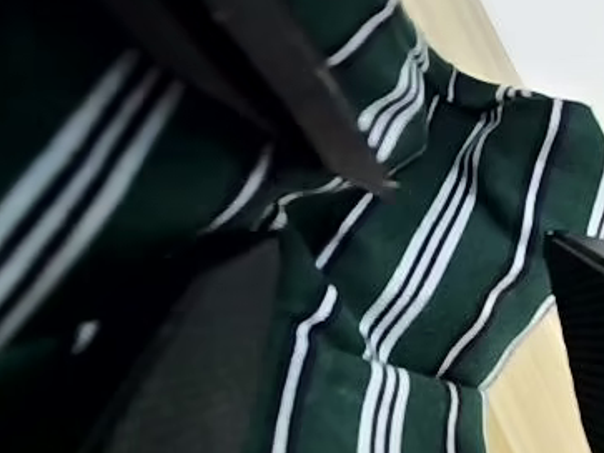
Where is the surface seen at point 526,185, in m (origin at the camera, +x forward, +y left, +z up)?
(0.191, -0.089, 0.016)

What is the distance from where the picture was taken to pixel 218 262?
80mm

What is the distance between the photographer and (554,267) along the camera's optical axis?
9.0cm

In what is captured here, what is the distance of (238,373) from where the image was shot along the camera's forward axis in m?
0.08

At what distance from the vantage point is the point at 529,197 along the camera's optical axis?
0.622 ft

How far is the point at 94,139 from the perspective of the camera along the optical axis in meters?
0.09

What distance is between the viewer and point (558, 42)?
49.4 centimetres

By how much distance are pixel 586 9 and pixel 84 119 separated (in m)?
0.54

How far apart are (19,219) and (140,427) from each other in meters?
0.05

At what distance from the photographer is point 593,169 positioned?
0.20 metres

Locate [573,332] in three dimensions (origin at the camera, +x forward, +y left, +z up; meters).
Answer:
(0.082, -0.046, -0.018)

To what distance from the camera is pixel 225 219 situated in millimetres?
103

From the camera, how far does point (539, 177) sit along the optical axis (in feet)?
0.63

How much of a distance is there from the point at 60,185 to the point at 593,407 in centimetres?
9.5

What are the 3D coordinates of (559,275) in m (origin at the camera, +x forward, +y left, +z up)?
(0.088, -0.047, -0.009)
